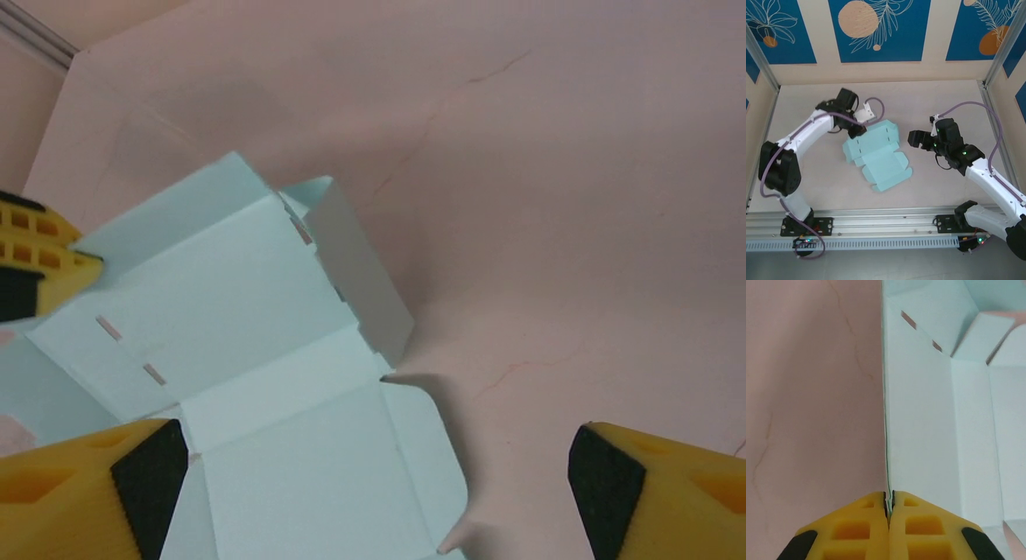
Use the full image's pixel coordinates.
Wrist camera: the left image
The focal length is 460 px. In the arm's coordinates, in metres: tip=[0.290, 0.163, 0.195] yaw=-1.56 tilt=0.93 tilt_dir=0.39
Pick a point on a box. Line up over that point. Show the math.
Box: pixel (233, 315)
Where the gripper would land: (529, 453)
Gap right in the image ≈ -0.163 m
Gap up in the image ≈ 0.083 m
Image right, in the arm's axes = (cos(yaw), sin(yaw)) = (cos(-1.56), sin(-1.56)) = (0.011, -1.000)
Image up, in the arm's axes = (-sin(yaw), cos(yaw)) = (1.000, 0.011)
Move = gap right · image right + gap up · image up = -0.163 · (0.011, -1.000) + 0.083 · (1.000, 0.011) = (0.081, 0.164) m
Goal = tip + move = (0.290, 0.163) + (0.081, 0.164) = (0.371, 0.327) m
Length of the move = √(0.081² + 0.164²) = 0.183 m
Lined up before moving (within 0.02 m)? 0.183 ≥ 0.02, so no
